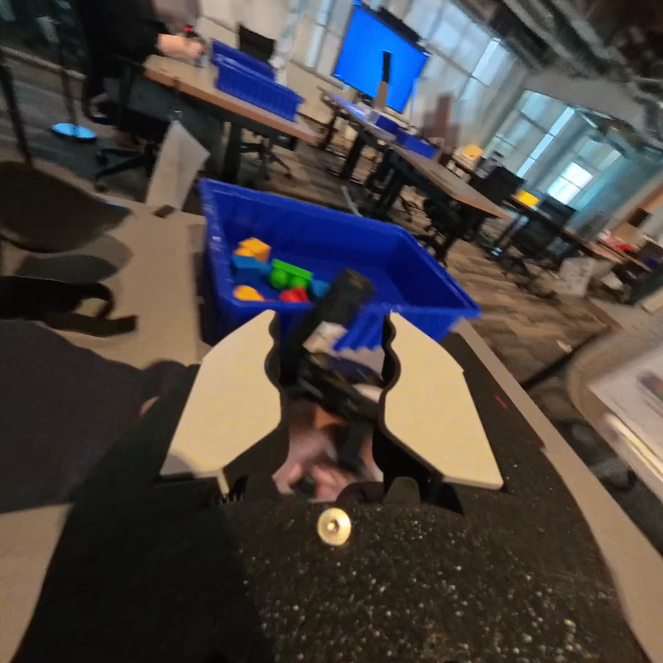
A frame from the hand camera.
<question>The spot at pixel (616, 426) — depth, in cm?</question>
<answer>approx. 25.1 cm</answer>
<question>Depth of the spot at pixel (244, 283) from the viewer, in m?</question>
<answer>approx. 0.434 m</answer>
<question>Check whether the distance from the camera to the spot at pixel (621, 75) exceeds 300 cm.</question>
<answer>yes</answer>
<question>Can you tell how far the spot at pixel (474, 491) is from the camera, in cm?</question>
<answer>approx. 6.0 cm</answer>
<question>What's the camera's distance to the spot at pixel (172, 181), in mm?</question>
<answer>approx. 1388 mm</answer>
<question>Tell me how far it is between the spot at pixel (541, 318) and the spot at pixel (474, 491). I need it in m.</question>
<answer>approx. 3.961 m</answer>
